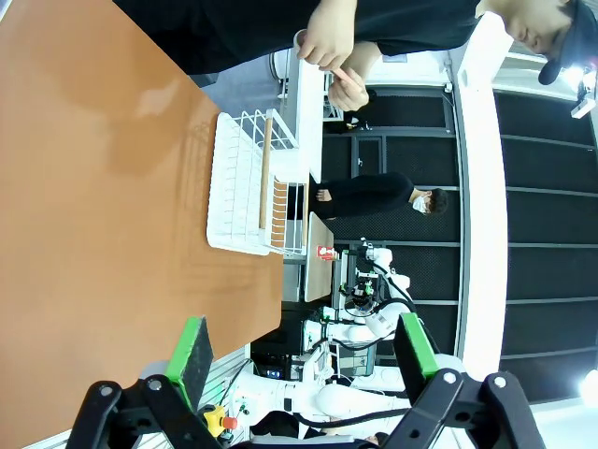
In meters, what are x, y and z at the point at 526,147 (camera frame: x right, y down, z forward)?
(3.682, -1.332, 4.496)

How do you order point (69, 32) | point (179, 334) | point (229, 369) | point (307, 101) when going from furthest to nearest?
point (307, 101) → point (229, 369) → point (179, 334) → point (69, 32)

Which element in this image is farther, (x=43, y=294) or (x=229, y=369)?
(x=229, y=369)

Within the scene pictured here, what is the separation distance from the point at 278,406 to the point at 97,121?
3.282ft

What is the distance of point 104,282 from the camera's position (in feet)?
1.34

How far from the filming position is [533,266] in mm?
4370

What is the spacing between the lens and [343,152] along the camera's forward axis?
204.27 inches

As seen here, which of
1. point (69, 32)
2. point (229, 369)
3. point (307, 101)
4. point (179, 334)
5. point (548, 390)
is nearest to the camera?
point (69, 32)

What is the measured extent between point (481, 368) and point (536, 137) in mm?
3786

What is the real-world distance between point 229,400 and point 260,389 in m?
0.11

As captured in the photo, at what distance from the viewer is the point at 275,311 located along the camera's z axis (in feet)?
3.96

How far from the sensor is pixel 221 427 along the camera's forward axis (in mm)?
813

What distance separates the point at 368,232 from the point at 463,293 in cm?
174.3

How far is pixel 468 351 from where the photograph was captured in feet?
14.54

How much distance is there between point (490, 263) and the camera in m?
4.53

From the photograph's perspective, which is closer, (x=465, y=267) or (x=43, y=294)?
(x=43, y=294)

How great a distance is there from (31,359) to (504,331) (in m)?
5.50

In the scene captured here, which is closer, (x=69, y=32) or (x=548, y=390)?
(x=69, y=32)

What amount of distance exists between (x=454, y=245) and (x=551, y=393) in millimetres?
3134

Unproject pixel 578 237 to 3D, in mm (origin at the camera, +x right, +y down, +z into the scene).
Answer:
(4571, 117, 4173)

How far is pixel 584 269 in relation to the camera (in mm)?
4098

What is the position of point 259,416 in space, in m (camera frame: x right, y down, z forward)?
(-0.133, 0.636, 1.032)

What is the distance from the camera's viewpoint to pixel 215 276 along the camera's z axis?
751 millimetres
